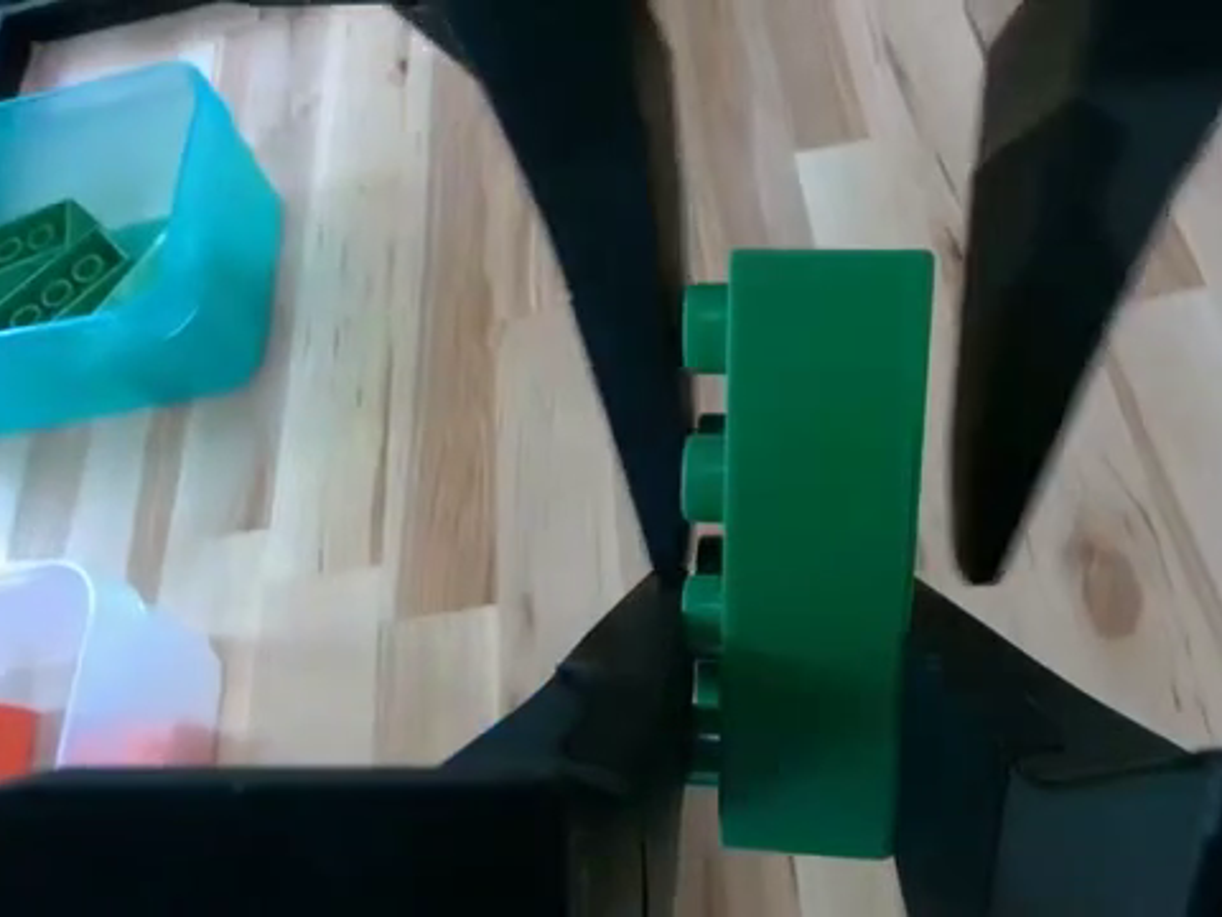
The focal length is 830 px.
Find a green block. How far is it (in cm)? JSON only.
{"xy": [823, 533], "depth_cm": 8.1}
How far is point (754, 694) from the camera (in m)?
0.08
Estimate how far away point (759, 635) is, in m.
0.08
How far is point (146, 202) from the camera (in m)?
0.40
